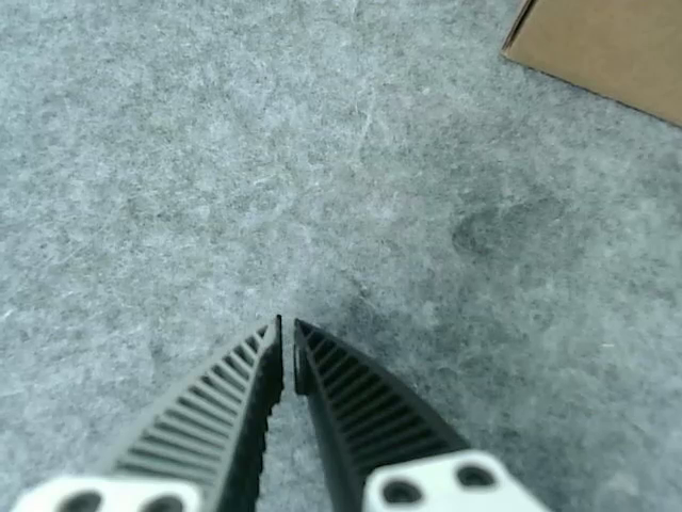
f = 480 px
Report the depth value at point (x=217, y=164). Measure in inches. 7.5 in
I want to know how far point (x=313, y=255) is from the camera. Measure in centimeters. 18.1 cm
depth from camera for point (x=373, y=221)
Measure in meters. 0.184 m
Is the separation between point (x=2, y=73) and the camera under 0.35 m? yes
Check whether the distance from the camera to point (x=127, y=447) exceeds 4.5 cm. yes
